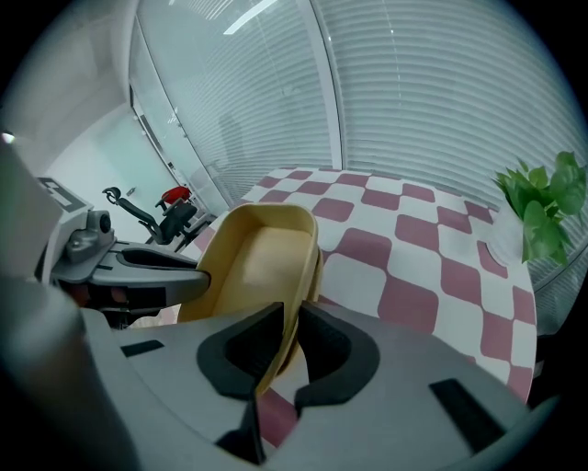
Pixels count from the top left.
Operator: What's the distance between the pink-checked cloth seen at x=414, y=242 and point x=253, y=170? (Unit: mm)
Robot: 751 millimeters
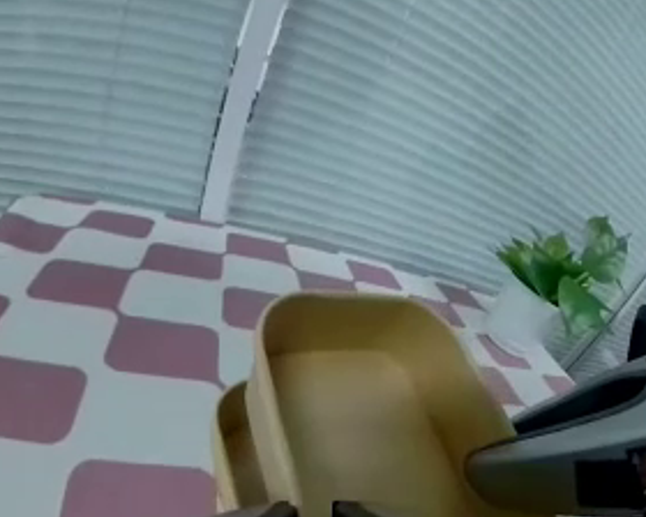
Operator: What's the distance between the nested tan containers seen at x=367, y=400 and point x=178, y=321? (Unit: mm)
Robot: 186 millimeters
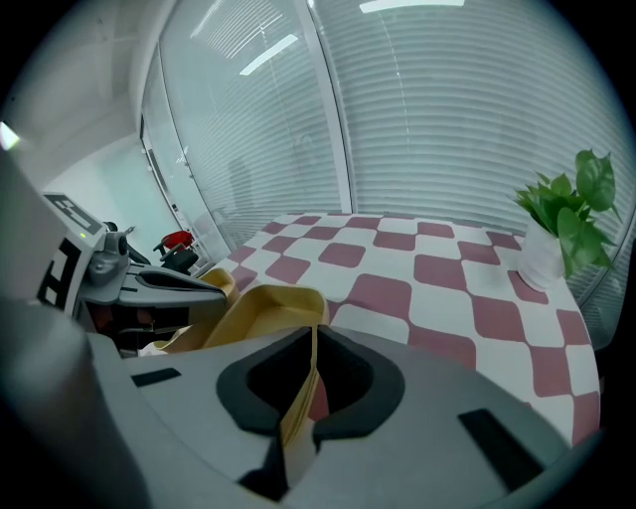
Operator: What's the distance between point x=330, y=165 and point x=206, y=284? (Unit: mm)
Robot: 426 millimeters
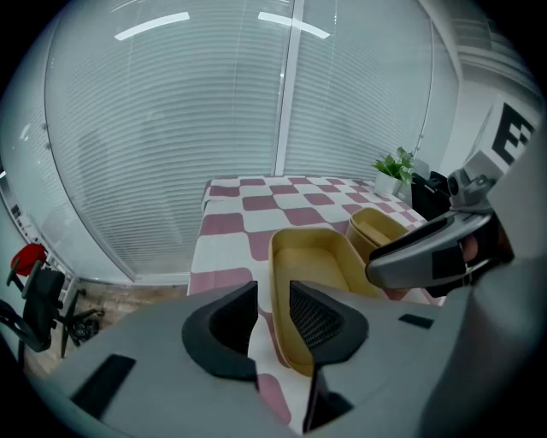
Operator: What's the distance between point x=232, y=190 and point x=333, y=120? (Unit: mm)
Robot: 493 millimeters
